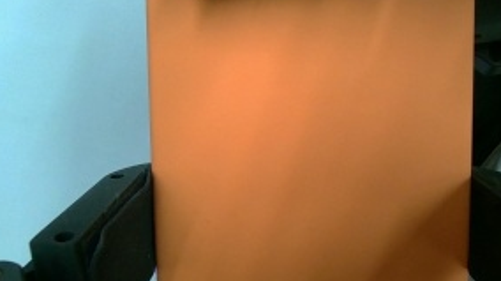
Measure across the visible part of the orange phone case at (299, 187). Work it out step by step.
Physical size ≈ 7.3 cm
Edge pixels: (156, 187), (468, 187)
Apparent size = 468 - 156 = 312 px
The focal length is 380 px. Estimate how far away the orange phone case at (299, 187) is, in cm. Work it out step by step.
Depth = focal length · physical size / apparent size = 380 · 7.3 / 312 = 8.9 cm
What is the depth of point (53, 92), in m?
0.196
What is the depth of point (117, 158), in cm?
20.5
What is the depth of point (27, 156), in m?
0.196
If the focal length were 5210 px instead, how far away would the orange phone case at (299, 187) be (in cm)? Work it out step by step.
Depth = focal length · physical size / apparent size = 5210 · 7.3 / 312 = 121.9 cm
